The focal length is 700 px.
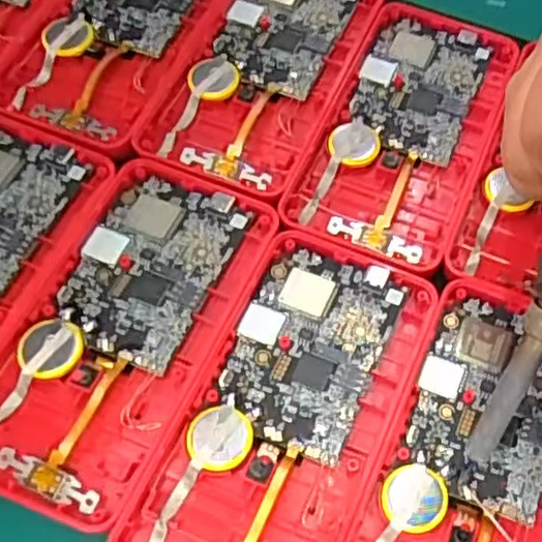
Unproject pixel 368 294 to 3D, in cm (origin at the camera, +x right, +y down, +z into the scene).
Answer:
(3.5, 0.8, 23.9)

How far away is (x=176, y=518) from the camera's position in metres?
0.21

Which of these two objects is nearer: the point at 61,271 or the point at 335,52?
the point at 61,271

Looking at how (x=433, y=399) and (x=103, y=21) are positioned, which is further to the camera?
(x=103, y=21)

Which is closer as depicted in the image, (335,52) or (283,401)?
(283,401)

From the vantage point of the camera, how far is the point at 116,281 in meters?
0.25

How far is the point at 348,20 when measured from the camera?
30.3cm

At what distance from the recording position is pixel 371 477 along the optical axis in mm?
210

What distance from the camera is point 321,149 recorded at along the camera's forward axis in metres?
0.27

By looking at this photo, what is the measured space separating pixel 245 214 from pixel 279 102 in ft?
0.18

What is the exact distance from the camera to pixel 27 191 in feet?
0.88

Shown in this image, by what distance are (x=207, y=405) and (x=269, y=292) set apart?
1.76 inches

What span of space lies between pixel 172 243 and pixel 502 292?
0.12 meters

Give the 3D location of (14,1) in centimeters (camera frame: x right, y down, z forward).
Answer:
(-10.4, -11.2, 31.7)

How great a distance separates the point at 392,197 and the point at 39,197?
12.7 cm

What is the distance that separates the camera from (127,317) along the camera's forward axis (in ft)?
0.79

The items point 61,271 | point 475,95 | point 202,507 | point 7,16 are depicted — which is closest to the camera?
point 202,507

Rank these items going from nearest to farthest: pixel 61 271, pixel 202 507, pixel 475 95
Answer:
pixel 202 507 → pixel 61 271 → pixel 475 95

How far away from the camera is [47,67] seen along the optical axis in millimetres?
299

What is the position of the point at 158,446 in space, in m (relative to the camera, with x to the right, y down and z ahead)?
(-0.033, 0.053, 0.217)

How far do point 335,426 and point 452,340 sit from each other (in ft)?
0.16

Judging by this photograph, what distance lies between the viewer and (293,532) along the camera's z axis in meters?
0.21

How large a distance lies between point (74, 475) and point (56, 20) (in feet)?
0.61
